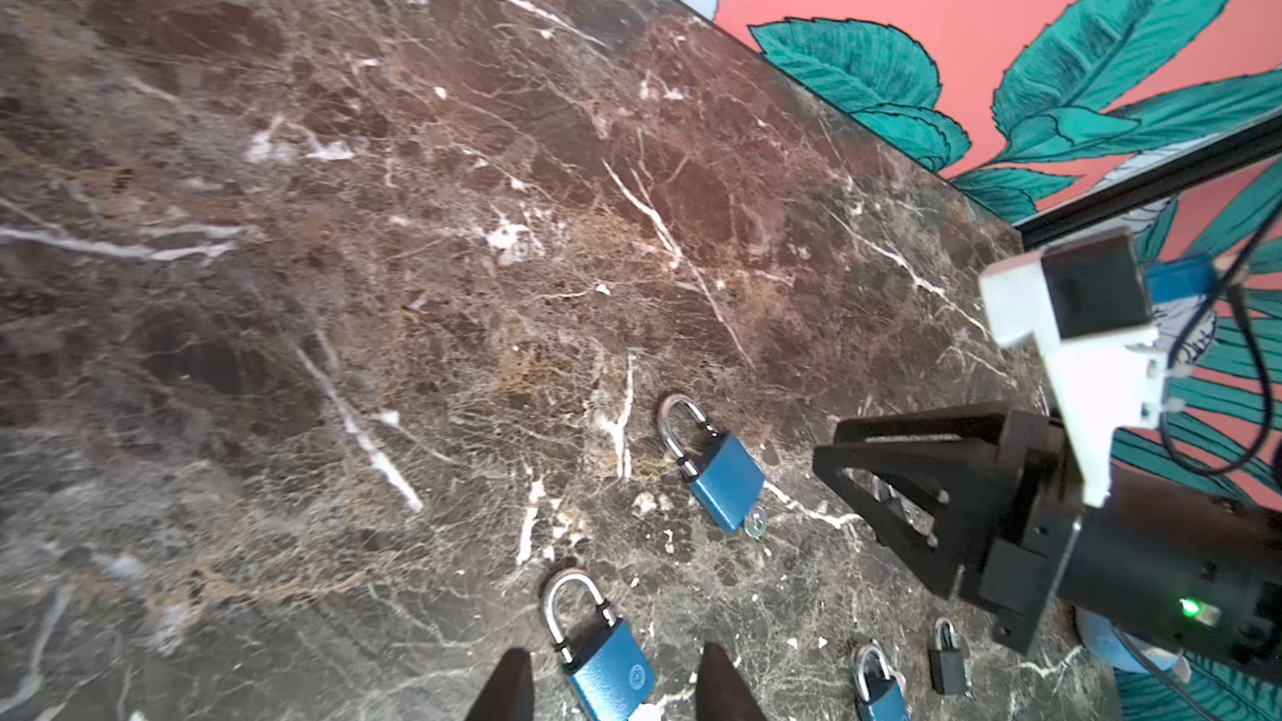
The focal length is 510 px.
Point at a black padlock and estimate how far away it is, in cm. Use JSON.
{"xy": [949, 663], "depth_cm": 39.1}
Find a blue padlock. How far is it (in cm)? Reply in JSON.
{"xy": [726, 479], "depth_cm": 30.9}
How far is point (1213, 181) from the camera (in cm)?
59.5
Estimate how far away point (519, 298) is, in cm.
28.3
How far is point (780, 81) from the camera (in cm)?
46.8
